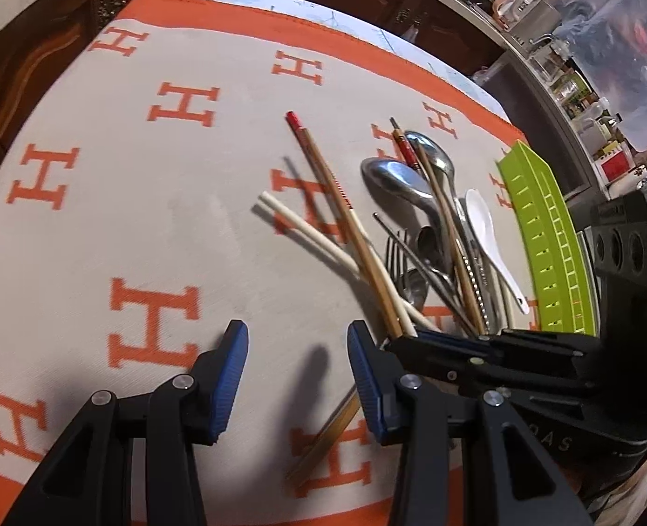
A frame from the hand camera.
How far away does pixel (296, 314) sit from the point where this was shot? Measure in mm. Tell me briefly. Pixel (296, 314) lies at roughly 146 mm from the camera.
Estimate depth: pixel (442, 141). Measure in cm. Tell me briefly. The camera sees pixel (442, 141) at a depth of 27 cm.
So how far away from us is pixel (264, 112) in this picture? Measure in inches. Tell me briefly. Seen from the camera, pixel (264, 112) lies at a depth of 7 in.
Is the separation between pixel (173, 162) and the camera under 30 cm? yes
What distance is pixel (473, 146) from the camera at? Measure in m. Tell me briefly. From the lens, pixel (473, 146) is about 0.30 m away.
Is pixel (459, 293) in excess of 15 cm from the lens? yes
